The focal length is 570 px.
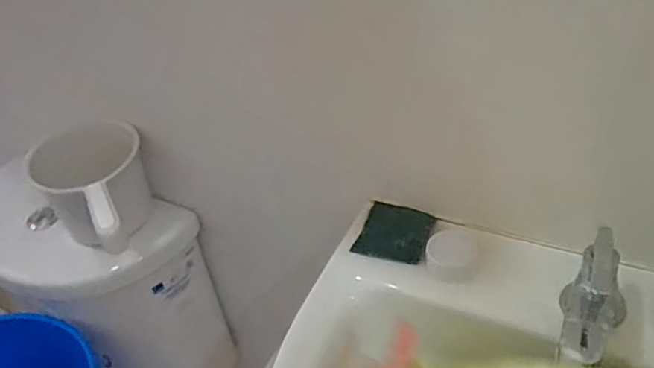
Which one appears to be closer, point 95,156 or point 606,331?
point 606,331

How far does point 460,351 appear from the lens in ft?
1.646

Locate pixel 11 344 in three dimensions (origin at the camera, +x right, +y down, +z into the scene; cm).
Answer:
(-44.5, 22.6, 79.9)

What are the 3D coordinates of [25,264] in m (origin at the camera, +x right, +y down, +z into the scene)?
(-0.529, 0.142, 0.994)

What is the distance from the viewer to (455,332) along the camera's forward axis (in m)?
0.512

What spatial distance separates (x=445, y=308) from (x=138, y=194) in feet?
1.594

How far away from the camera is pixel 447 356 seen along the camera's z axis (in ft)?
1.649

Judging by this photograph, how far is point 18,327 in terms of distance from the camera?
2.623 feet

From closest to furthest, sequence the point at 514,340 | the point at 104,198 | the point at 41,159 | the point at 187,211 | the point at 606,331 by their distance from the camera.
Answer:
the point at 606,331, the point at 514,340, the point at 104,198, the point at 41,159, the point at 187,211

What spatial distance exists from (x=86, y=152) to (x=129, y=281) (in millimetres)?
183

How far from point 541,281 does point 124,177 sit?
1.881 ft

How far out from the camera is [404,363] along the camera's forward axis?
40.5cm

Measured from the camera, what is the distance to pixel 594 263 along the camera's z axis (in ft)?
1.489

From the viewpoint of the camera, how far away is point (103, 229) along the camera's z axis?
0.588 meters

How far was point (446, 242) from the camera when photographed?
547 millimetres

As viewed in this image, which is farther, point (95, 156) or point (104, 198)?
point (95, 156)

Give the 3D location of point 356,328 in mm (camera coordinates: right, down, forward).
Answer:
(27, 135, 529)

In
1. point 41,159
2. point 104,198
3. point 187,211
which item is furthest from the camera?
point 187,211

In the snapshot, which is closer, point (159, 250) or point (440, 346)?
point (440, 346)

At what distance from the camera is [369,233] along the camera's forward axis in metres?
0.587

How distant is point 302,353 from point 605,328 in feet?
0.820

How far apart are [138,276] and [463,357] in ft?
1.539

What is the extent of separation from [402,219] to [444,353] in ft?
0.453
